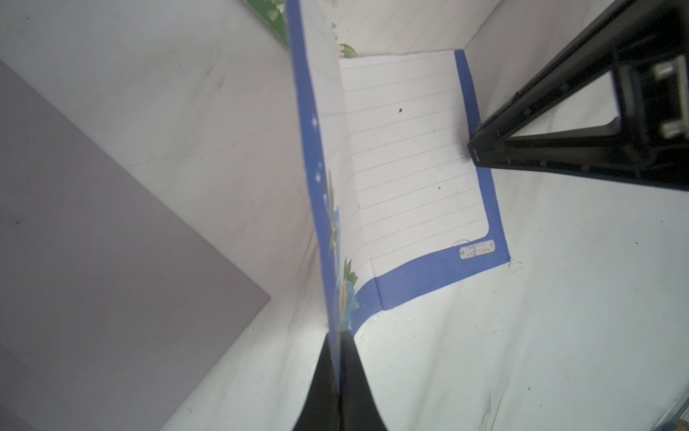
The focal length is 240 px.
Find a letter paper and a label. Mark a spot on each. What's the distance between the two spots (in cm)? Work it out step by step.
Letter paper: pixel (410, 149), depth ~ 14.0 cm
Label: pixel (476, 249), depth ~ 15.1 cm
Difference in the image plane ~ 7.1 cm
Depth difference = 15.1 - 14.0 = 1.1 cm
Straight-line distance = sqrt(difference in the image plane**2 + depth difference**2) = sqrt(7.1**2 + 1.1**2) = 7.2 cm
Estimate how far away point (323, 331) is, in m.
0.14
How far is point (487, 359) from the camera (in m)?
0.16
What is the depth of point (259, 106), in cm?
12.5
